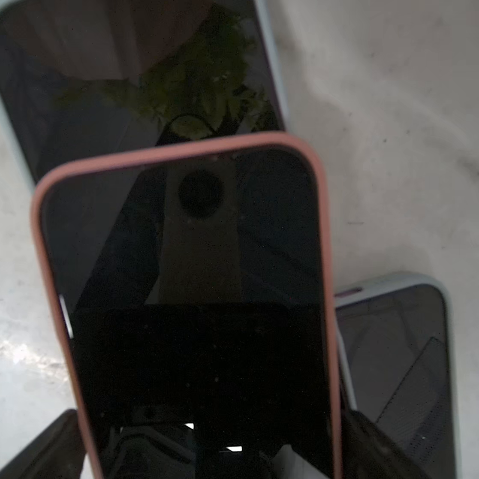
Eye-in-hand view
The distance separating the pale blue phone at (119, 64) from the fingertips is 10.3 centimetres.
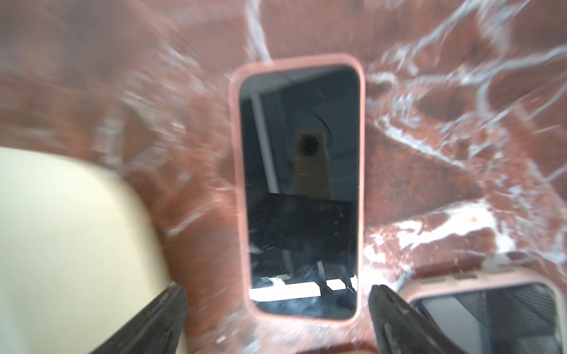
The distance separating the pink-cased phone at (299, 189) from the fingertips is 5.6 centimetres.
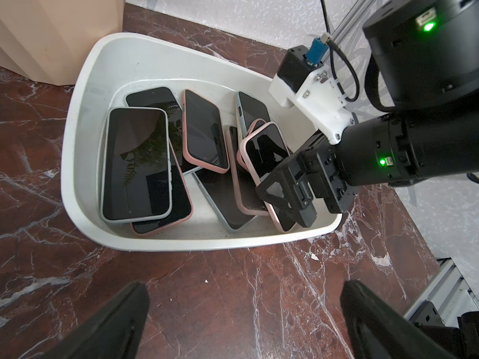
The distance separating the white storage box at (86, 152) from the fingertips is 21.6 centimetres.
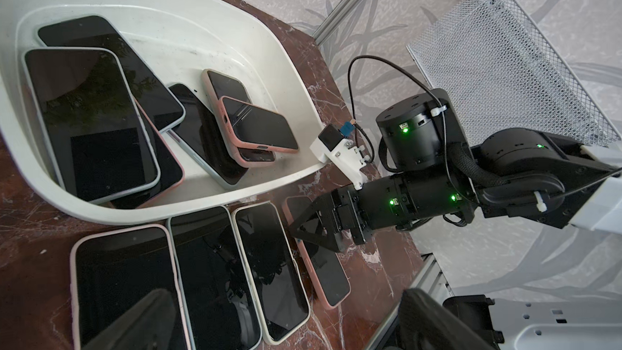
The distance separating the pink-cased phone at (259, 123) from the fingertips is 29.0 centimetres.
